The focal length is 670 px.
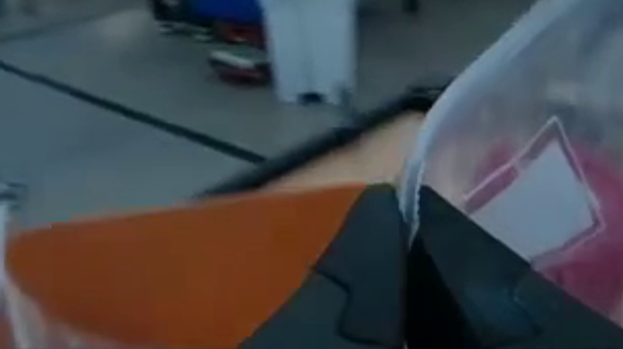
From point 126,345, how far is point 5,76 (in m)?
3.805

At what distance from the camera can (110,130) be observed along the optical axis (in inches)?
117.76

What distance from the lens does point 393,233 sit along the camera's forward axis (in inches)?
3.41

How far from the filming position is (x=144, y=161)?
2.670m

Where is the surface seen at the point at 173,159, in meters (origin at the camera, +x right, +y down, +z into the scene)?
(-0.542, -0.066, 2.665)

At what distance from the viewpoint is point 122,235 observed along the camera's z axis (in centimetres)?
42.9

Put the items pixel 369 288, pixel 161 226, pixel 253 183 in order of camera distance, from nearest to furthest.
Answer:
1. pixel 369 288
2. pixel 161 226
3. pixel 253 183

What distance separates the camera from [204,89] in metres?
3.350

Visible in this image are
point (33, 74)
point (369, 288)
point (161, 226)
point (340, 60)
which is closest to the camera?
point (369, 288)

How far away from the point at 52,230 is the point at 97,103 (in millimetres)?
3050

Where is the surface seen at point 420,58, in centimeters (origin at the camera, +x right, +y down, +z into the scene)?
(56.6, -60.4, 339.7)

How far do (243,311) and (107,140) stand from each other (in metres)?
2.565

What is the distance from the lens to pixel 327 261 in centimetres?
7.8

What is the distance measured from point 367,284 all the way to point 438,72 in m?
3.209

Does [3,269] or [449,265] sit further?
[3,269]

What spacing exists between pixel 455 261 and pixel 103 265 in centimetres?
38.7

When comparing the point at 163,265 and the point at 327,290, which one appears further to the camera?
the point at 163,265

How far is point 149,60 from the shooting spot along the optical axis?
387.4cm

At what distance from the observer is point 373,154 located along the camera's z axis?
750mm

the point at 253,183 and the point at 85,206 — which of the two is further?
the point at 85,206

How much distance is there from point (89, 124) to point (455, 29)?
2.087m

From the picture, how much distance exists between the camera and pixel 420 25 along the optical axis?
3912 millimetres

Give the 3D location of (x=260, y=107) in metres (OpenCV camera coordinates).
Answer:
(-0.233, -0.311, 3.055)
